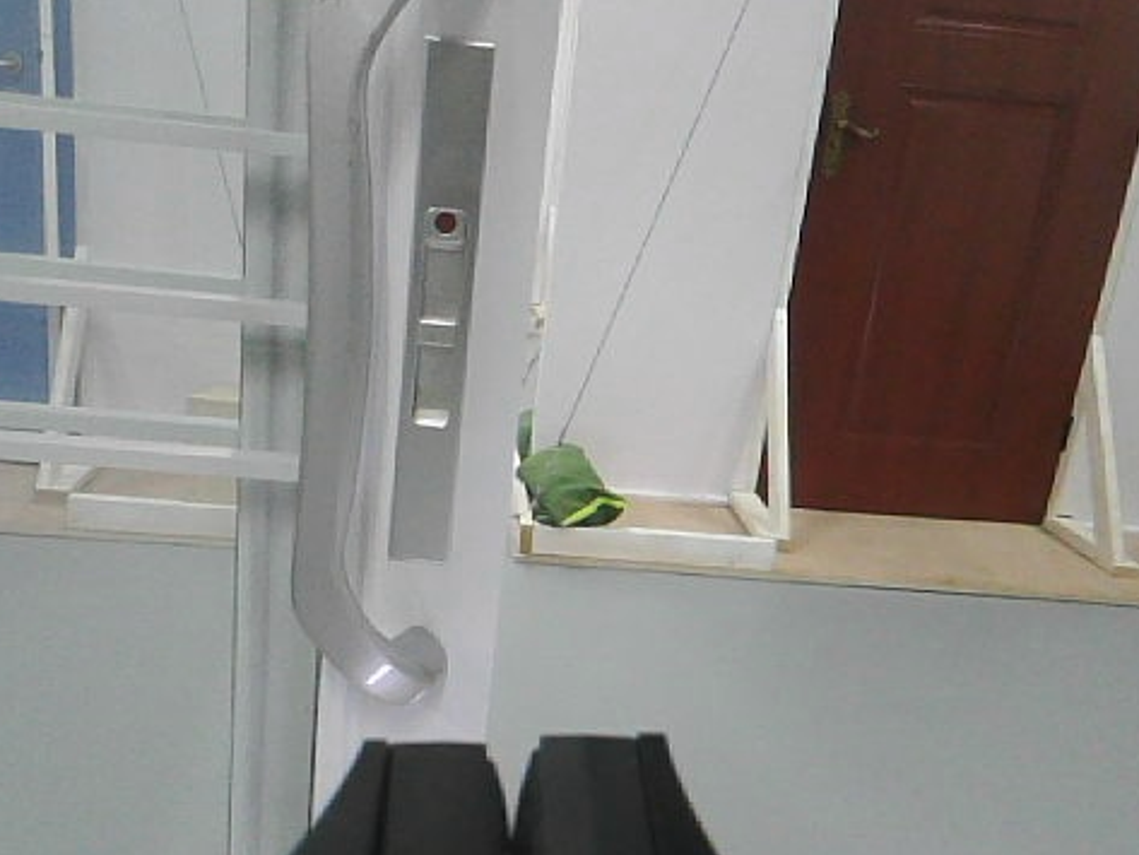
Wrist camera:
Operator: How long would the lock plate be if I held it up to a ruler?
Options: 21.6 cm | 10.7 cm
Robot: 21.6 cm
Operator: open gripper how much for the lock plate?
Options: 2.5 cm | 6.0 cm | 3.9 cm | 9.2 cm
Robot: 2.5 cm
Operator: Let me know the depth of the lock plate.
Options: 13.7 cm | 49.7 cm | 26.1 cm
Robot: 49.7 cm
Operator: What is the distance between the camera and the handle?
Options: 7.2 cm | 13.5 cm | 47.4 cm | 25.3 cm
Robot: 47.4 cm
